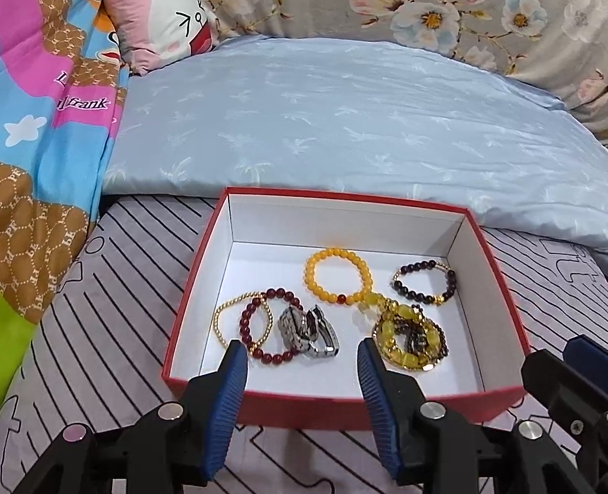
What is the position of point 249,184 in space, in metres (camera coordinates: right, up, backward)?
(-0.057, 0.065, -0.346)

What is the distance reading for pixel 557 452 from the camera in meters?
0.050

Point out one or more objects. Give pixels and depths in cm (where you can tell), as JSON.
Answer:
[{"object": "silver watch", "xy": [309, 333], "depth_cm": 24.3}, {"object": "pink rabbit cushion", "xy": [163, 13], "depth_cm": 62.4}, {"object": "yellow bead bracelet", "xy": [337, 276]}, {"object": "red box", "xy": [333, 405], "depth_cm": 16.1}, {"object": "red bead bracelet", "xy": [271, 327]}, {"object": "light blue quilt", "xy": [355, 123], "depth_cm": 47.6}]

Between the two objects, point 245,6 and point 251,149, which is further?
point 245,6

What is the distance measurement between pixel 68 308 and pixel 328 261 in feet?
0.816

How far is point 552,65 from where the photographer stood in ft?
2.535

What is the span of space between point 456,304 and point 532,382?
0.192 m

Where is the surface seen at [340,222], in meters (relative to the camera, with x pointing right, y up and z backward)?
(0.034, 0.023, -0.306)

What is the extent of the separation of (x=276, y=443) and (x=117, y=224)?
282 millimetres

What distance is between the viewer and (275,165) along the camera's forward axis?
368mm

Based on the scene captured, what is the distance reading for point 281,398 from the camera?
15.5 cm

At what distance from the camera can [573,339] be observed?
110 millimetres

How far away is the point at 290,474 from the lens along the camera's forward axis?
0.177 metres

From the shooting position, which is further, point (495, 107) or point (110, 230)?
point (495, 107)

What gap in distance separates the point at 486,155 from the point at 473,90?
1.499 feet

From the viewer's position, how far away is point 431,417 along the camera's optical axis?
0.070 meters

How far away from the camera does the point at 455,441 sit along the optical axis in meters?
0.060

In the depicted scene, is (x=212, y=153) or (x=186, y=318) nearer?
(x=186, y=318)
